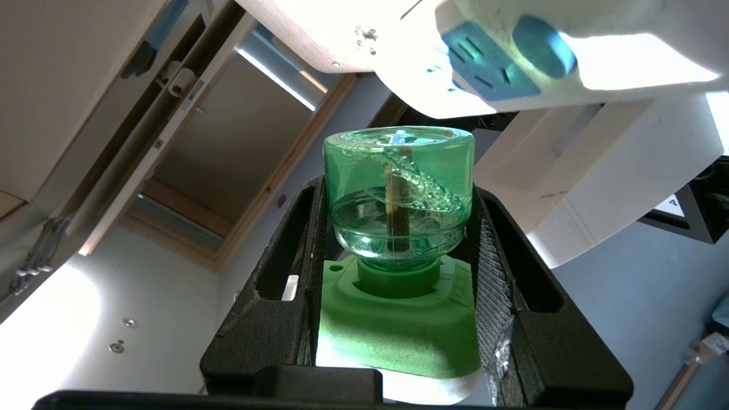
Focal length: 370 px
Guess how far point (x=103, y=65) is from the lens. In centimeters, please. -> The camera is 37.0 centimetres from point (x=103, y=65).
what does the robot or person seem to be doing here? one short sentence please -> the gripper seems to be holding a plug-in air freshener near a power outlet.
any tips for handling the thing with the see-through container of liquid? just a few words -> grip gently and avoid spilling it
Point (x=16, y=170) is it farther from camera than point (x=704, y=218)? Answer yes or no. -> No
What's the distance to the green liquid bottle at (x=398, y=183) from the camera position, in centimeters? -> The camera is 10.7 centimetres from the green liquid bottle at (x=398, y=183).
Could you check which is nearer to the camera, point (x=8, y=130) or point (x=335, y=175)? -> Looks like point (x=335, y=175).
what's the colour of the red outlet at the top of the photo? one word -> blue
